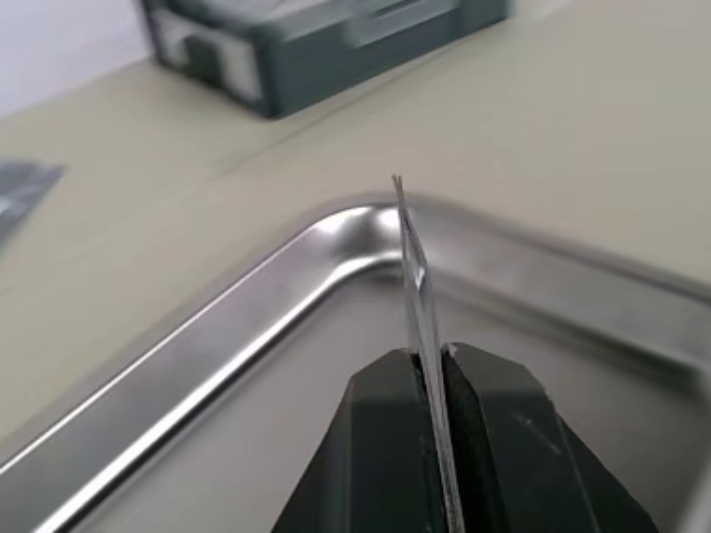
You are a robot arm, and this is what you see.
need distance point (468, 273) to point (72, 251)
Measure in cm. Leave out the unit.
18.9

How far away does point (43, 481) sit from the point where this was shot? Measure in cm. Leave out the unit.
22.6

Which is farther away in this picture, point (468, 273) or point (72, 251)?
point (72, 251)

